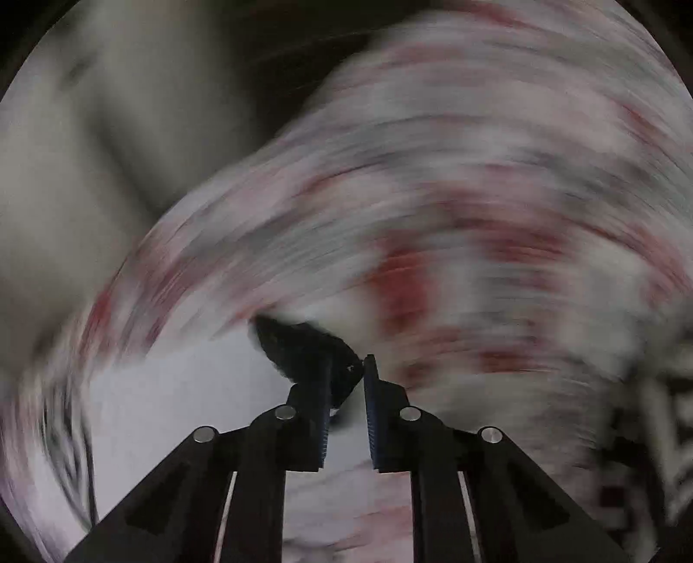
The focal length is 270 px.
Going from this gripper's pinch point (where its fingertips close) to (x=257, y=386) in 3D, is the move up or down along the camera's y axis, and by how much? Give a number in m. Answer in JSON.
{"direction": "down", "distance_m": 0.029}

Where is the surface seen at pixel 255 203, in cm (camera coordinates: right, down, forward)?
(-9.4, -9.3, 25.1)

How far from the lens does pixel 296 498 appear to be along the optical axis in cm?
12.6

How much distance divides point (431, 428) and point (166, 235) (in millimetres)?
323

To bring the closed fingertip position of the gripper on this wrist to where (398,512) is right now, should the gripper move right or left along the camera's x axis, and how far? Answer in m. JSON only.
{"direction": "right", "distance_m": 0.029}

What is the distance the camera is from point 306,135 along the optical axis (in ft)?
0.96

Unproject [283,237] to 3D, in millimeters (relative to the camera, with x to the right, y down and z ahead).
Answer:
(-56, -50, 228)

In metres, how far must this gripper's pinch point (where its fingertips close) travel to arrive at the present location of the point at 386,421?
0.06

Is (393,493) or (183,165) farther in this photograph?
(183,165)

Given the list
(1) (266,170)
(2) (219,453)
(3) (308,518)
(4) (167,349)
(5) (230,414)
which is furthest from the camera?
(1) (266,170)

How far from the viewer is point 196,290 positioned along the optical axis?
226 mm

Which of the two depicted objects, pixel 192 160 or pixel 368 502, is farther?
pixel 192 160

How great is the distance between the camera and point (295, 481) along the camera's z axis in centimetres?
13.3

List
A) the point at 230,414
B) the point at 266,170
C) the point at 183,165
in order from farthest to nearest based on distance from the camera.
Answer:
the point at 183,165 → the point at 266,170 → the point at 230,414

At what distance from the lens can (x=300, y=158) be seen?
270 millimetres

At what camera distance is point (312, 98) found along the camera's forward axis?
16.67 inches

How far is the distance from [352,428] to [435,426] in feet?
0.31

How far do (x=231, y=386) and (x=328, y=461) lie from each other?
0.09m

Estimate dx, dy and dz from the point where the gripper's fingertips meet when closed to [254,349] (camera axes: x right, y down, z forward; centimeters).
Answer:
(-7.1, 0.6, 5.8)

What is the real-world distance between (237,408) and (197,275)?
139 mm

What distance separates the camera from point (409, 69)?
0.24 meters

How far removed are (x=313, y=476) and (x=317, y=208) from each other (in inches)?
8.43

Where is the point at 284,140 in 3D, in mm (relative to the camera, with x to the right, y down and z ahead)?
(-82, -202, 302)

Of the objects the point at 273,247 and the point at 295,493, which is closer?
the point at 295,493

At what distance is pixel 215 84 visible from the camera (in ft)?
1.53

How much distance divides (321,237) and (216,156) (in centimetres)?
61.1

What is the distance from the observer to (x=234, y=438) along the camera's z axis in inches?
2.67
